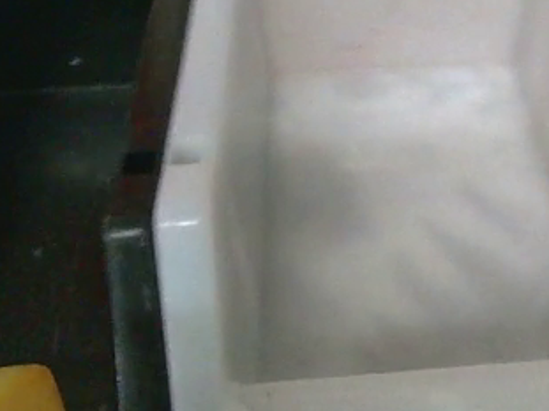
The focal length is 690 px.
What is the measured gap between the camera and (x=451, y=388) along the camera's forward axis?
0.145m

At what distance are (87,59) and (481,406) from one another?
0.205 m

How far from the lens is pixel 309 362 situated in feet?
0.668

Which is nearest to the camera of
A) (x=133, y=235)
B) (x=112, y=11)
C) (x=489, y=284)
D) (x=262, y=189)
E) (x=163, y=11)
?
(x=133, y=235)

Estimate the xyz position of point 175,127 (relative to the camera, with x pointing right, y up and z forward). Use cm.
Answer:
(-2.1, 1.7, 15.7)

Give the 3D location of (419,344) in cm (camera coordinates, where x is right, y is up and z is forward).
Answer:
(4.2, -4.1, 20.2)

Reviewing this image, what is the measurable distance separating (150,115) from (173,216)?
0.106 ft

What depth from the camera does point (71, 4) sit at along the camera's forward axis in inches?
10.55

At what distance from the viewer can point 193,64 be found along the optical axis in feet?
0.563

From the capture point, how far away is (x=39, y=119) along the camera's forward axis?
0.279 meters

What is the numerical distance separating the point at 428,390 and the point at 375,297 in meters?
0.069

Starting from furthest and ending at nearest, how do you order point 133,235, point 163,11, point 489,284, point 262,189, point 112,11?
point 112,11 > point 262,189 > point 489,284 > point 163,11 > point 133,235

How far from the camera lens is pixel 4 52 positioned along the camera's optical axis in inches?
11.17

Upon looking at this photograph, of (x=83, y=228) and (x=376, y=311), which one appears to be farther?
(x=83, y=228)

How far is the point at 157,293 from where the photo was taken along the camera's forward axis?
0.146 meters

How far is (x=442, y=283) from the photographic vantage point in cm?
21.3

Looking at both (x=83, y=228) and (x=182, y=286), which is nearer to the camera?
(x=182, y=286)

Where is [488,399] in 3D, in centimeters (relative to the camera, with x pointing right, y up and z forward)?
(4.5, -4.1, 14.4)

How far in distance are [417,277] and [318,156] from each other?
0.062m

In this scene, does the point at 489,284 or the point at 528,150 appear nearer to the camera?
the point at 489,284

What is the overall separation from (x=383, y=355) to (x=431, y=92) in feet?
0.371

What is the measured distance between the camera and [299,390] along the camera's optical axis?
0.488 ft

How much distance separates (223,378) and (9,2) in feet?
0.606
